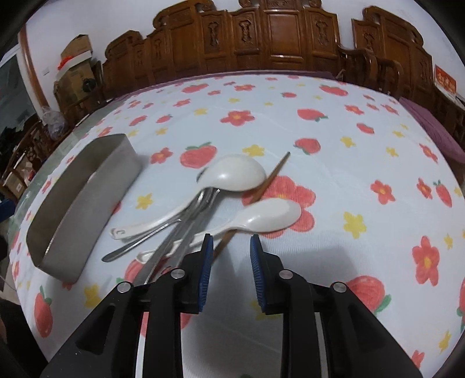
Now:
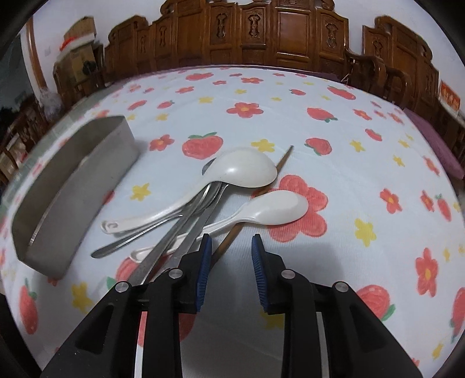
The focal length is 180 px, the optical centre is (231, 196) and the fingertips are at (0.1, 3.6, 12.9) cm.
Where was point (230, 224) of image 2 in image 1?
[223, 231]
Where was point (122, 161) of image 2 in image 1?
[127, 175]
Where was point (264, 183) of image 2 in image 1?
[252, 185]
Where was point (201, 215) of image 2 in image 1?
[197, 218]
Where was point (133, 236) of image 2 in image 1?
[138, 241]
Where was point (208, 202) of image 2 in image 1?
[202, 206]
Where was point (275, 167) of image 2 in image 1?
[264, 170]
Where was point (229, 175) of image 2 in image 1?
[221, 180]
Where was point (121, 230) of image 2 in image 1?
[128, 236]
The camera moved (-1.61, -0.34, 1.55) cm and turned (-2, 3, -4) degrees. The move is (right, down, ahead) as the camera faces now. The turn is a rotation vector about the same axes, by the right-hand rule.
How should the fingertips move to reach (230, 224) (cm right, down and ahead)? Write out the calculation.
Match in image 1: (223, 231)
Lens distortion: small
Corrected for the turn = (223, 231) rotated by (2, -3, 4) degrees = (211, 224)
Shift in x = 211 − 230 = -19 px
Pixels from centre = 211 − 231 = -20 px
Depth = (focal length × move right − pixels from centre × move ahead) / shift = (180 × (-1.61) − (-20) × 1.55) / (-19) = (-289.8 − (-31)) / (-19) = -258.8 / (-19) = 13.6 cm
Right of the camera = (x − centre x) × depth / focal length = (230 − 231) × 13.6 / 180 = -0.1 cm
Down from the camera = (y − centre y) × depth / focal length = (224 − 196) × 13.6 / 180 = 2.1 cm
Offset = (right, down, depth) − fingertips = (-0.1, 2.1, 13.6) − (0.1, 3.6, 12.9) = (-0.2, -1.5, 0.7) cm
Between the fingers? maybe
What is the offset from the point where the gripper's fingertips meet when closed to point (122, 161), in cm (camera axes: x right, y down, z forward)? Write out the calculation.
Match in image 1: (127, 175)
Lens distortion: too large to triangulate
Estimated depth ≈ 17.9 cm
Right of the camera ≈ -12.7 cm
Down from the camera ≈ -4.0 cm
Offset = (right, down, depth) − fingertips = (-12.7, -4.0, 17.9) − (0.1, 3.6, 12.9) = (-12.8, -7.6, 5.0) cm
Between the fingers? no
